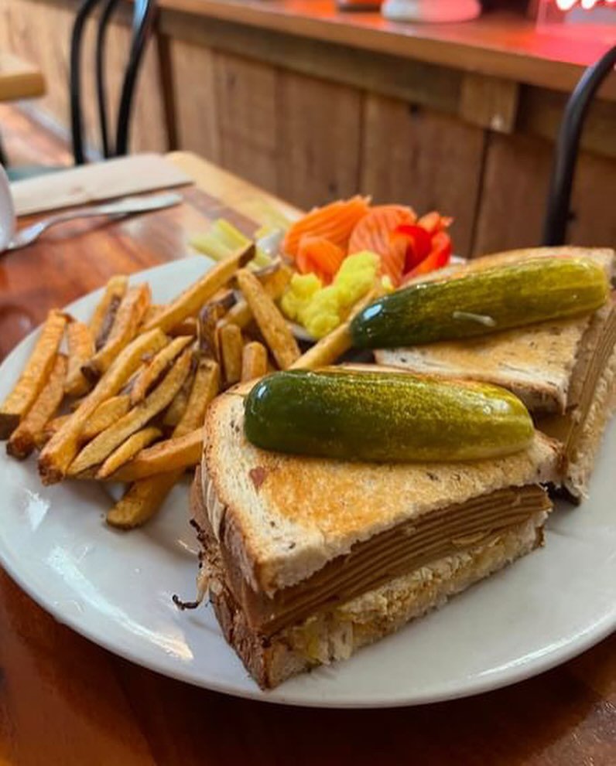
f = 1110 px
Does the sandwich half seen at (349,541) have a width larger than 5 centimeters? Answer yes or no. Yes.
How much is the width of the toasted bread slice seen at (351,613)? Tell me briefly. About 11.3 centimeters across.
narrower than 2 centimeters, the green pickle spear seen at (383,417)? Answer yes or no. No.
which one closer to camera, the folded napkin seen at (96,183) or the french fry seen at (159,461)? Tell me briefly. The french fry.
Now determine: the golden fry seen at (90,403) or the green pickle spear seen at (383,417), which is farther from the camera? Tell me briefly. The golden fry, by depth.
